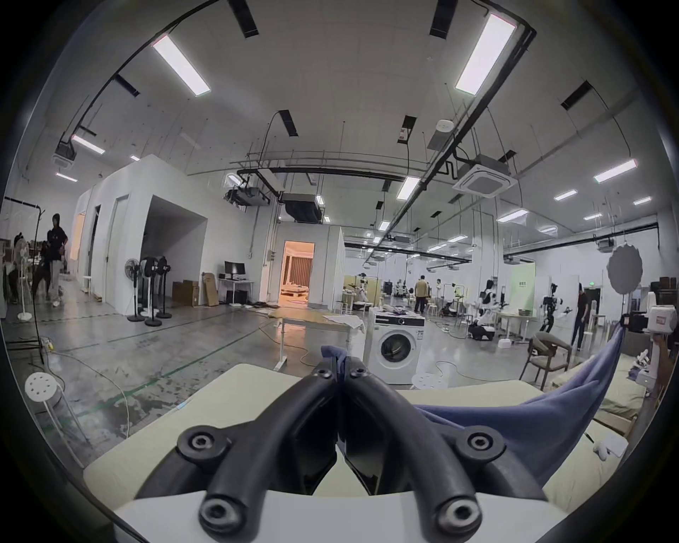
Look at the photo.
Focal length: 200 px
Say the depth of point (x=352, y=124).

449.9 cm

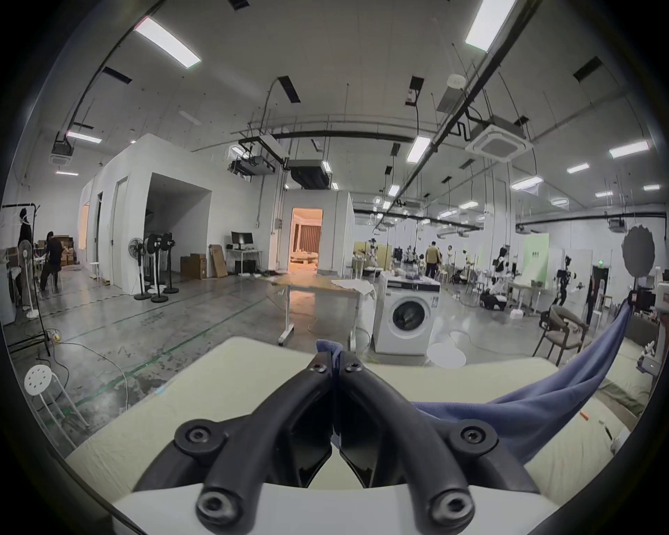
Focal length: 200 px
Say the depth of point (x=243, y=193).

567.8 cm

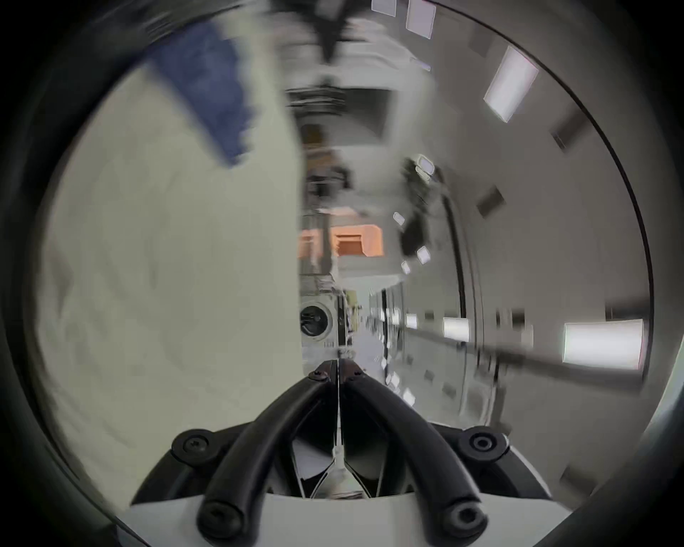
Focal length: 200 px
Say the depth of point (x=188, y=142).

24.5 cm

